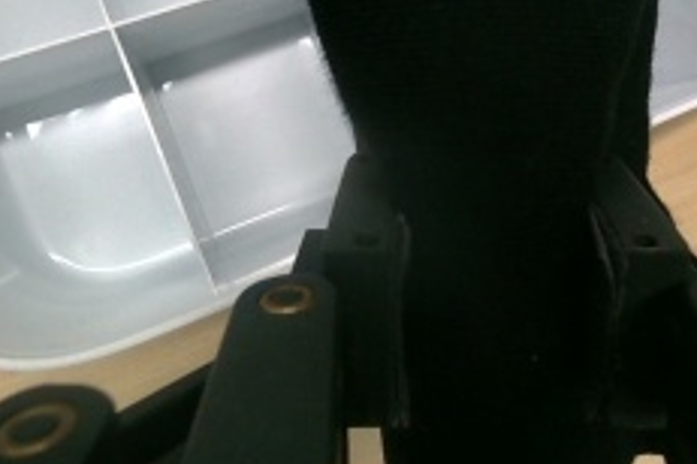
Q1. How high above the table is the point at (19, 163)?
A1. 0.0 inches.

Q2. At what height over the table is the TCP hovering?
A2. 5.5 inches.

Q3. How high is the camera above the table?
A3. 9.7 inches.

